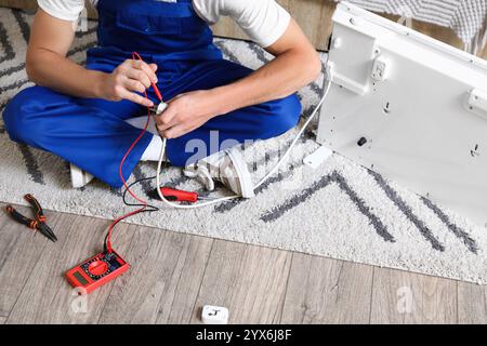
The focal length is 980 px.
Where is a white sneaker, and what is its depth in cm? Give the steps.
Location: (224, 172)
Edges: (187, 167), (251, 180)
Apparent span = √((251 - 187)² + (180 - 167)²) = 65 px
Actual span ≈ 17.7 cm
Depth = focal length × actual span / apparent span = 980 × 17.7 / 65 = 266.9 cm
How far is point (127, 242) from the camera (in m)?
2.54
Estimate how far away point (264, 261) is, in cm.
250.3
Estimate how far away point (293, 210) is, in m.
2.63
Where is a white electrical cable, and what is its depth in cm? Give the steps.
Location: (266, 176)
Edges: (165, 202), (329, 90)
Apparent span = √((329 - 165)² + (202 - 90)²) = 199 px
Actual span ≈ 54.0 cm
Depth = focal length × actual span / apparent span = 980 × 54.0 / 199 = 265.9 cm
